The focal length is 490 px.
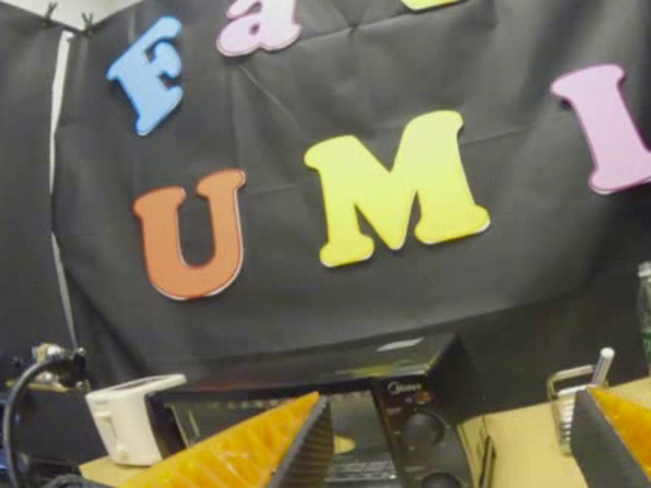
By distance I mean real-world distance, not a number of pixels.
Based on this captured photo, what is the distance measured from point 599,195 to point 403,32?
60.9 cm

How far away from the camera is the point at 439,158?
0.94 m

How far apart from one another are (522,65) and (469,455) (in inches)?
34.59

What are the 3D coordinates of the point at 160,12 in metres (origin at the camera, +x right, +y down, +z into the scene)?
(-0.559, -0.777, 1.279)

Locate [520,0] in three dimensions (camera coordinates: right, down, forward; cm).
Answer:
(42.2, -64.1, 91.2)

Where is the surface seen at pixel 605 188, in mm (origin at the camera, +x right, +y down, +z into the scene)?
(529, -117, 802)

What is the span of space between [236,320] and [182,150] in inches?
19.56

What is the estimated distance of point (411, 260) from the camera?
0.94 metres

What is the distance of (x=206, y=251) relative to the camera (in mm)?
1113

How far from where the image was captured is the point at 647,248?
76.7cm

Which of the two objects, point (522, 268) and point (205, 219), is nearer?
point (522, 268)

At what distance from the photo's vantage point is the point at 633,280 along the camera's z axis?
2.524 ft

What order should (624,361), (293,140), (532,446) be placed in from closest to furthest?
(532,446) < (624,361) < (293,140)

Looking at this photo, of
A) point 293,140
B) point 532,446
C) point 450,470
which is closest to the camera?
point 450,470

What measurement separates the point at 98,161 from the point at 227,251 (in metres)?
0.54

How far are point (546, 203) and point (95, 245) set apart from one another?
3.653ft

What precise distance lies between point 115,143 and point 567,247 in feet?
3.94

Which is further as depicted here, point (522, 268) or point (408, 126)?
point (408, 126)

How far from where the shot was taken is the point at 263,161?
1093mm

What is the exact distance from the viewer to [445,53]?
960mm

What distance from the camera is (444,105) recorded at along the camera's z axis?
3.159 feet

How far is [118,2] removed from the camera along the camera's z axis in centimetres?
191.8

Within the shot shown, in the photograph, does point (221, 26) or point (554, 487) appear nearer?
point (554, 487)
